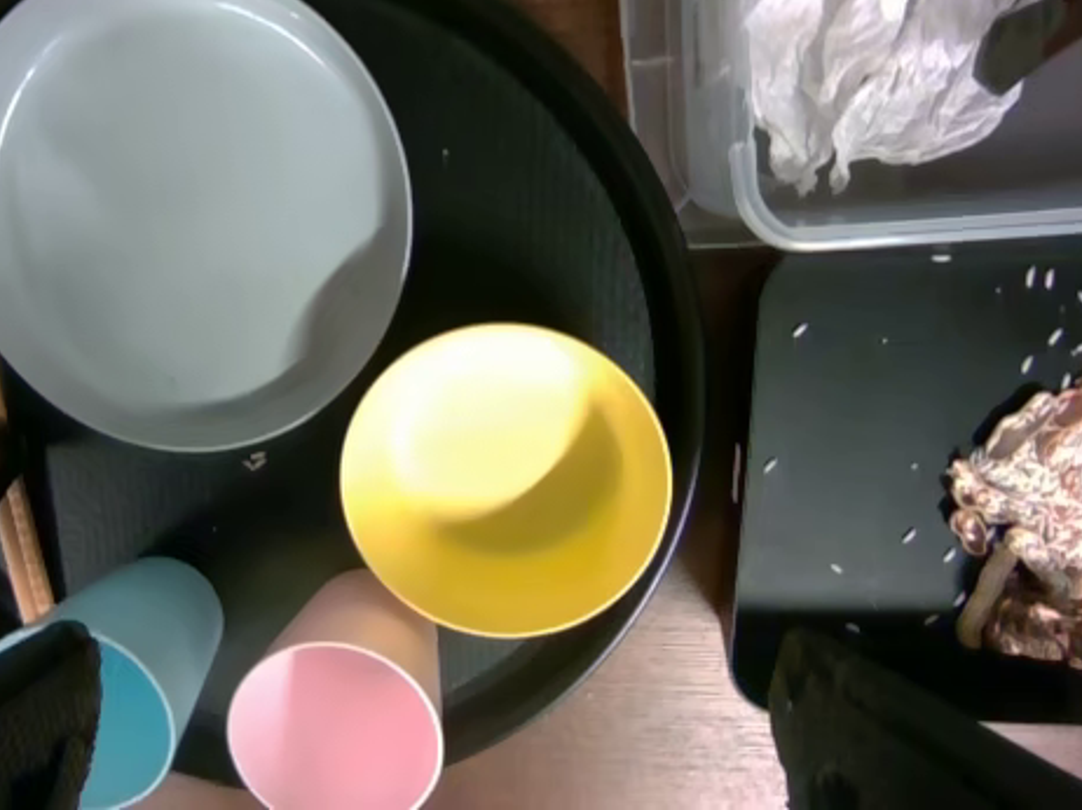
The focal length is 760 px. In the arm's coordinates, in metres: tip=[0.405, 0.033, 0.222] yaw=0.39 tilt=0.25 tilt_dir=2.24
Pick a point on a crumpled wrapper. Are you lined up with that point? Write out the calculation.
Crumpled wrapper: pixel (879, 66)
Spot straight below the gripper: (470, 371)
Gap right in the image: about 0.135 m
Gap up in the image: about 0.111 m
Image right, in the arm's axes = (cos(yaw), sin(yaw)) = (cos(0.39), sin(0.39)) = (0.925, 0.380)
Image up, in the arm's axes = (-sin(yaw), cos(yaw)) = (-0.380, 0.925)
Move = gap right * image right + gap up * image up = 0.135 * (0.925, 0.380) + 0.111 * (-0.380, 0.925) = (0.083, 0.154) m
New position = tip + move = (0.405, 0.033) + (0.083, 0.154) = (0.488, 0.187) m
Distance to move = sqrt(0.083^2 + 0.154^2) = 0.175 m
Lined up (within 0.02 m)? 0.175 >= 0.02, so no
